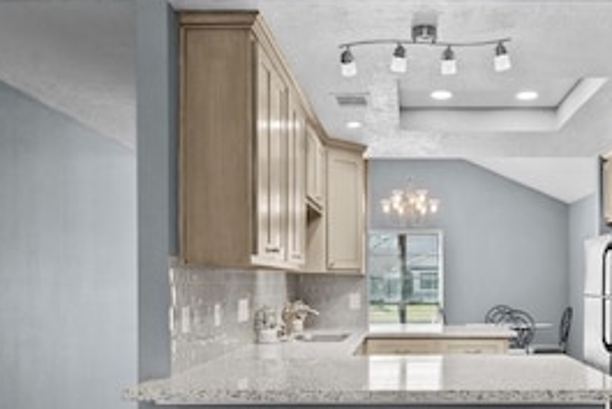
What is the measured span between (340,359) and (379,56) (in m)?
1.45

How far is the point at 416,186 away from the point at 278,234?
6074 mm

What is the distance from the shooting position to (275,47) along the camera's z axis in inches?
150

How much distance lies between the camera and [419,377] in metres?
3.10

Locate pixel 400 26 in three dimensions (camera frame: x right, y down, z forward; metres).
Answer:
(0.41, -0.75, 3.51)

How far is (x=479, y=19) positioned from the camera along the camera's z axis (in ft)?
11.1

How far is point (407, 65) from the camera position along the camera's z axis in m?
4.29

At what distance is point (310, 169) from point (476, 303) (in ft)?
16.4

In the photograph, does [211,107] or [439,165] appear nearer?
[211,107]

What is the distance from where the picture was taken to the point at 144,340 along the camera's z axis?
328cm

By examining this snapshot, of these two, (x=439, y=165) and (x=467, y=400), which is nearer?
(x=467, y=400)

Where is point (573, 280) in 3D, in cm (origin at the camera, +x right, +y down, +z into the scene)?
(319, 90, 941)

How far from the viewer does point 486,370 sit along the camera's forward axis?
127 inches

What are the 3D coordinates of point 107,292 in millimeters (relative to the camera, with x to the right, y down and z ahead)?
(-1434, 658, 6250)

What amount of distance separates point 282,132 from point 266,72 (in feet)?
1.57

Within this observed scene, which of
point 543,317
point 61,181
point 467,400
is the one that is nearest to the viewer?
point 467,400

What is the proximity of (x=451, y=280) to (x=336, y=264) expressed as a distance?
4.10 metres

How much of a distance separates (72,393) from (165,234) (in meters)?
2.69

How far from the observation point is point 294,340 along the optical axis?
17.6 ft

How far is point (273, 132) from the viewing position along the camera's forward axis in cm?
386

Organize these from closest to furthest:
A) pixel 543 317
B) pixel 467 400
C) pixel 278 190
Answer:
1. pixel 467 400
2. pixel 278 190
3. pixel 543 317

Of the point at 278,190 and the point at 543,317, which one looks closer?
the point at 278,190

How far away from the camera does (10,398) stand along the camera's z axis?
471 centimetres
